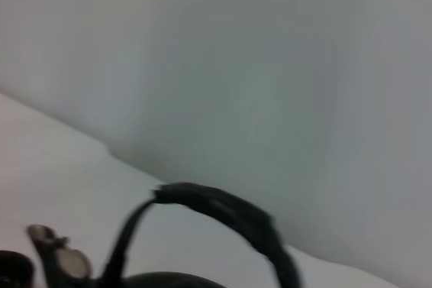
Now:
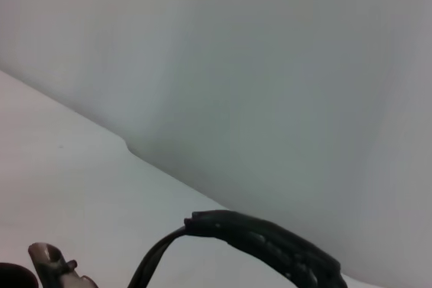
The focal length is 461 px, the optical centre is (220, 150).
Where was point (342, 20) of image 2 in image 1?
[294, 28]
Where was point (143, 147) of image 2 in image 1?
[124, 150]
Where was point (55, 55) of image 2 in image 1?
[37, 69]
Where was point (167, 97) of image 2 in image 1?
[144, 103]
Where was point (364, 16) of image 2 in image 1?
[312, 24]
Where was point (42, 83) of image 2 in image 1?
[26, 96]
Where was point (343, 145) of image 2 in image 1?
[302, 138]
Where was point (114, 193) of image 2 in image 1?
[98, 192]
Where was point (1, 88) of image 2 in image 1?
out of view
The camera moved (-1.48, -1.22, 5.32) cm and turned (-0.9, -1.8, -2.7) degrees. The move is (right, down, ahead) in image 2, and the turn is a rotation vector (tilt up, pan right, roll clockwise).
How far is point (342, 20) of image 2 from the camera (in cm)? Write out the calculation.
Same point in image 1: (294, 28)
Lens distortion: small
Corrected for the turn = (294, 28) rotated by (0.9, 1.8, 2.7) degrees = (315, 23)
Shift in x = 315 - 342 = -27 px
Pixels from centre = 315 - 220 = 95 px
Depth = (focal length * move right - pixels from centre * move ahead) / shift = (461 * (-1.48) - 95 * 5.32) / (-27) = (-682.28 - 505.4) / (-27) = -1187.68 / (-27) = 44.0 cm
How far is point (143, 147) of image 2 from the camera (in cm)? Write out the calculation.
Same point in image 1: (124, 150)
Lens distortion: small
Corrected for the turn = (124, 150) rotated by (0.9, 1.8, 2.7) degrees = (139, 139)
Shift in y = 139 - 147 = -8 px, too small to triangulate
Depth by eye ≈ 64.2 cm
